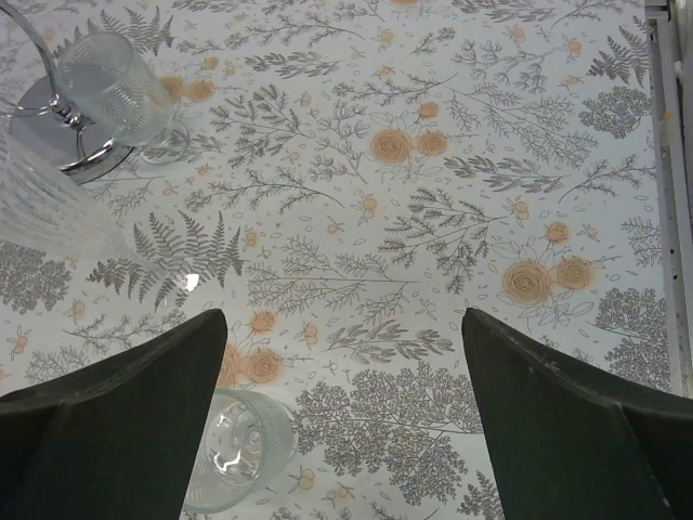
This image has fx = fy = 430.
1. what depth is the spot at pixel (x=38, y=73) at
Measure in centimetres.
around 50.1 centimetres
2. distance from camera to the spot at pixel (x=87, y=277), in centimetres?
around 41.1 centimetres
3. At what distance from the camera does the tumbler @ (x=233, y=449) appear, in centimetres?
around 34.3 centimetres
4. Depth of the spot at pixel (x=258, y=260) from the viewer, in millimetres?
around 398 millimetres
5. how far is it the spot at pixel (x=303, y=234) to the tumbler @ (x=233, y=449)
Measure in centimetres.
around 19.4 centimetres
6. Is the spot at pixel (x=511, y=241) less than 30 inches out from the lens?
yes
